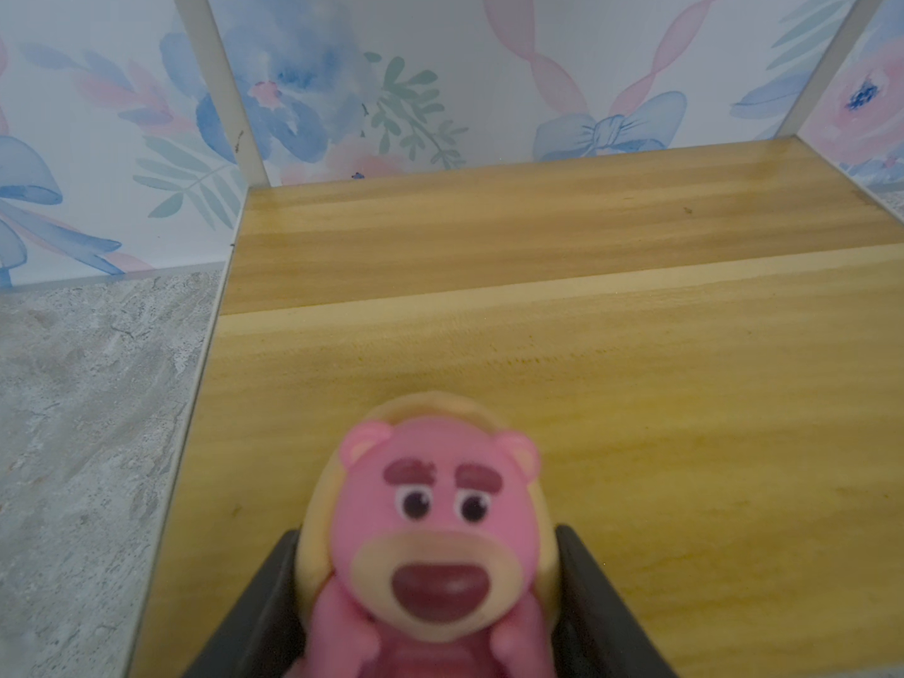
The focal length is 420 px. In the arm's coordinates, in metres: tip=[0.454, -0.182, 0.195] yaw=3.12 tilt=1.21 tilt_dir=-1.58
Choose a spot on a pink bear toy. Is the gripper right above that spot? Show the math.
Pink bear toy: at (435, 594)
Spot straight below the gripper: (425, 545)
Error right in the image ≈ 0.002 m
Error up in the image ≈ -0.015 m
Image right, in the arm's axes = (cos(yaw), sin(yaw)) = (cos(3.12), sin(3.12)) = (-1.000, 0.022)
Image up, in the arm's axes = (-sin(yaw), cos(yaw)) = (-0.022, -1.000)
Move = error right * image right + error up * image up = 0.002 * (-1.000, 0.022) + (-0.015) * (-0.022, -1.000) = (-0.002, 0.015) m
Goal = tip + move = (0.454, -0.182) + (-0.002, 0.015) = (0.452, -0.167) m
Distance to move = sqrt((-0.002)^2 + 0.015^2) = 0.015 m
Lined up (within 0.02 m)? 0.015 < 0.02, so yes
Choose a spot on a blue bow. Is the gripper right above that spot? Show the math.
Blue bow: at (570, 137)
Spot straight below the gripper: (425, 545)
Error right in the image ≈ 0.133 m
Error up in the image ≈ 0.353 m
Image right, in the arm's axes = (cos(yaw), sin(yaw)) = (cos(3.12), sin(3.12)) = (-1.000, 0.022)
Image up, in the arm's axes = (-sin(yaw), cos(yaw)) = (-0.022, -1.000)
Move = error right * image right + error up * image up = 0.133 * (-1.000, 0.022) + 0.353 * (-0.022, -1.000) = (-0.141, -0.350) m
Goal = tip + move = (0.454, -0.182) + (-0.141, -0.350) = (0.313, -0.532) m
Distance to move = sqrt((-0.141)^2 + (-0.350)^2) = 0.377 m
Lined up (within 0.02 m)? 0.377 >= 0.02, so no
